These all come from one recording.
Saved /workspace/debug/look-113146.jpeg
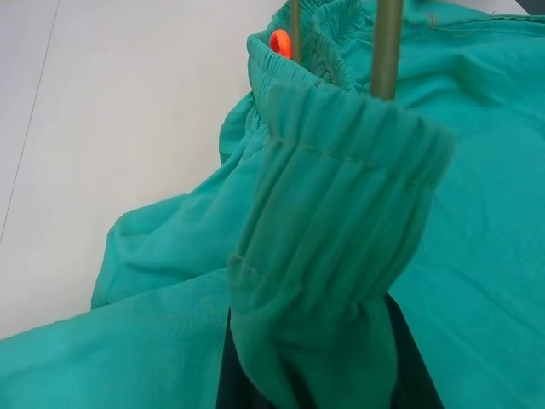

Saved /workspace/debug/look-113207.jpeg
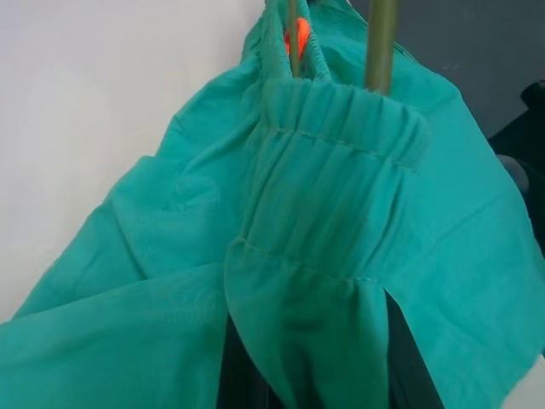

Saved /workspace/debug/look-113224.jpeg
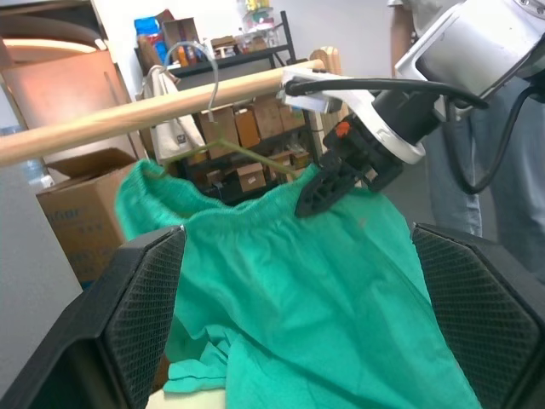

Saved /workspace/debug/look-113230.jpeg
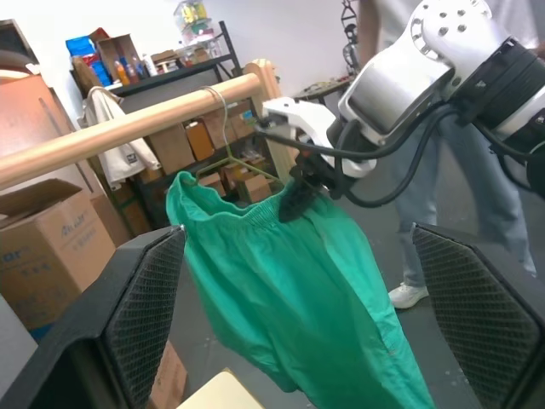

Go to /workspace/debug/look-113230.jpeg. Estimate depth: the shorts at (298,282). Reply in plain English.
The shorts at (298,282) appears at a camera distance of 36.7 centimetres.
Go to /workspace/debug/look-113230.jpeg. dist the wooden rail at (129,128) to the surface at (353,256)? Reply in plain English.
The 3D distance between the wooden rail at (129,128) and the surface at (353,256) comes to 29.4 centimetres.
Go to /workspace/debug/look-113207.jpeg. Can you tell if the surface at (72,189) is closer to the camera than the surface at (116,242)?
no
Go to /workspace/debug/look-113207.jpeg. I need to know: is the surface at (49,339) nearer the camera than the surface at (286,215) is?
no
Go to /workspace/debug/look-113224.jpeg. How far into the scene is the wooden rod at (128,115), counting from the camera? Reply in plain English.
Along the camera's viewing axis, the wooden rod at (128,115) is 36.7 centimetres out.
